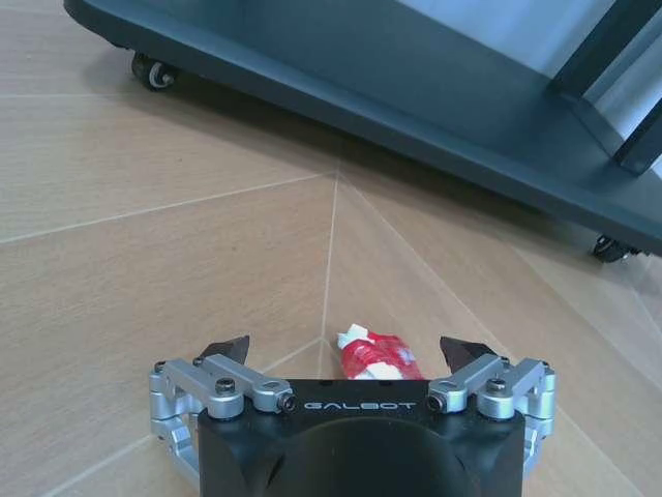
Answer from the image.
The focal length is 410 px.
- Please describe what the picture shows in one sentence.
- A black and silver robot gripper is positioned near a crumpled red-and-white wrapper on a wood-look floor, with a dark platform on caster wheels beyond it.
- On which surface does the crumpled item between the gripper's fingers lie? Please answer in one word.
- Floor
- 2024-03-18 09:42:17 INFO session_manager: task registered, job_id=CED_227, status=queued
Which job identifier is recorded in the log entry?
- The recorded job identifier is CED_227.
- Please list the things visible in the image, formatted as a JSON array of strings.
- ["robot gripper", "crumpled red-and-white wrapper", "wood-look floor", "dark wheeled base", "caster wheels"]
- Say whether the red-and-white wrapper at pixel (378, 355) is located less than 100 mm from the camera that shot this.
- no
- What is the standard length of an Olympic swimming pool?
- An Olympic swimming pool is 50 metres long.
